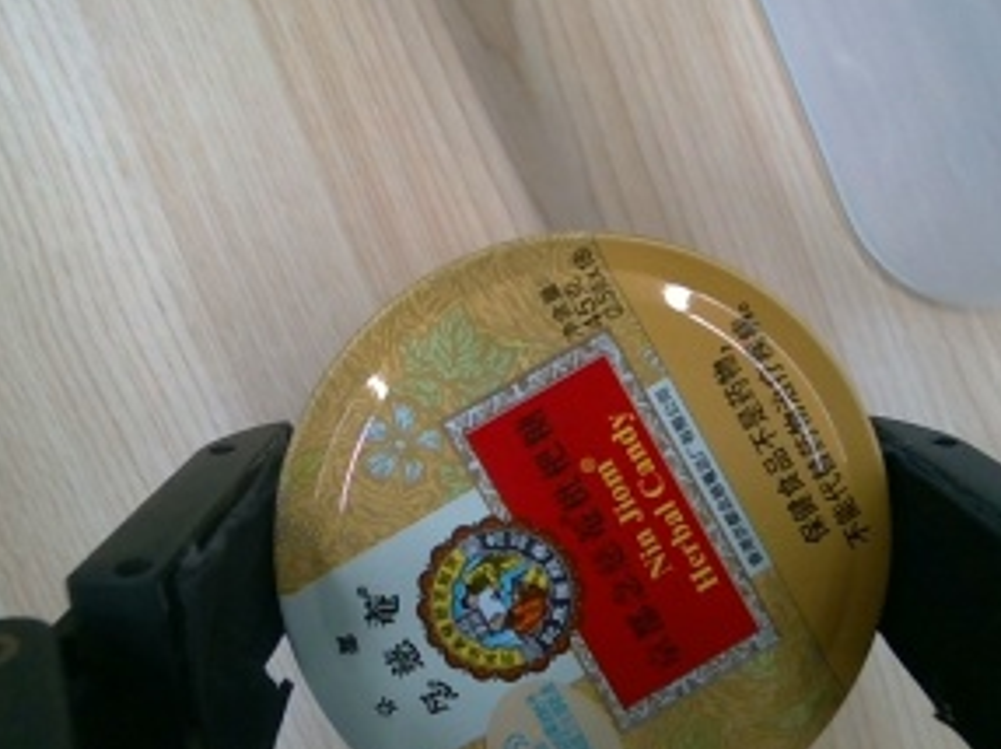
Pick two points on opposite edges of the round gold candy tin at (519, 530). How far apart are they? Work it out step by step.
Physical size ≈ 6.6 cm
Endpoints: (278, 530), (887, 530)
Size in pixels = 887 − 278 = 609 px
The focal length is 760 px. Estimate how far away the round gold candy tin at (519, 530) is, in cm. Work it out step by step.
Depth = focal length × physical size ÷ size in pixels = 760 × 6.6 ÷ 609 = 8.2 cm
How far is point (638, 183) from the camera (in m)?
0.138
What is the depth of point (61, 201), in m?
0.130
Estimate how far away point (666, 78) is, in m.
0.138
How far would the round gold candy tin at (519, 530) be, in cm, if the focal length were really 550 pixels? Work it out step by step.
Depth = focal length × physical size ÷ size in pixels = 550 × 6.6 ÷ 609 = 6.0 cm
